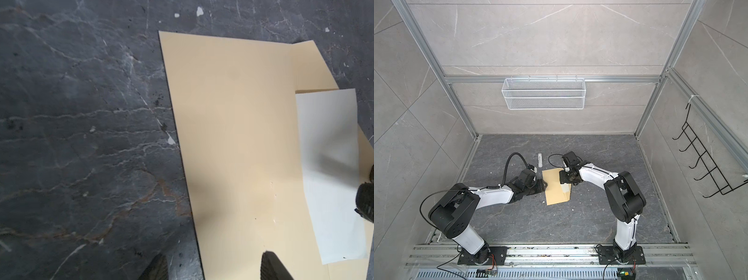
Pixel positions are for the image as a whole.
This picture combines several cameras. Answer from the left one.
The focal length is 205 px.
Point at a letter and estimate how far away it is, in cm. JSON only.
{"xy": [331, 173], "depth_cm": 16.5}
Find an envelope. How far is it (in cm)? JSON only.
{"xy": [232, 136], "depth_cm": 13.2}
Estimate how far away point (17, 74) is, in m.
0.08
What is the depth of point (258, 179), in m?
0.14
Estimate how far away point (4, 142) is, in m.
0.08
